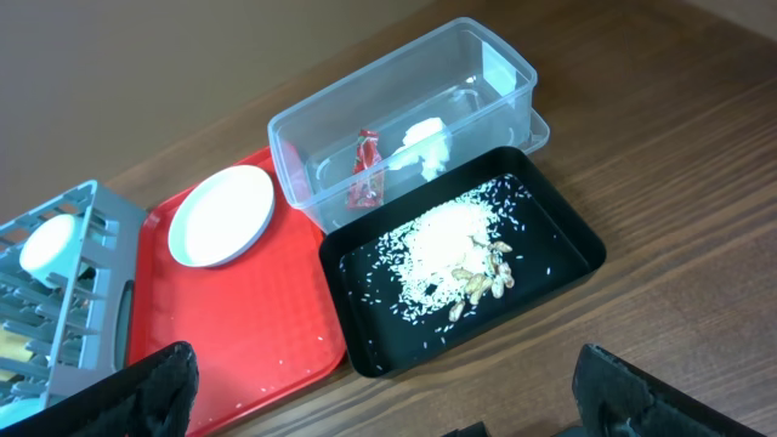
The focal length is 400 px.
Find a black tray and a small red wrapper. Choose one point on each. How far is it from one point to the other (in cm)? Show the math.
Black tray: at (549, 236), depth ≈ 42.7 cm
Small red wrapper: at (366, 192), depth ≈ 45.8 cm
Gap across the image ≈ 20.7 cm
Depth gap = 45.8 - 42.7 = 3.1 cm
Straight-line distance = √(gap across the image² + depth gap²) = √(20.7² + 3.1²) = 20.9 cm
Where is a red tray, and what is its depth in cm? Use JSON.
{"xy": [249, 308], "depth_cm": 50.5}
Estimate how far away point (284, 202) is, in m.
0.590
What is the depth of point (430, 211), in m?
0.493
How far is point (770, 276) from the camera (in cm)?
34.2
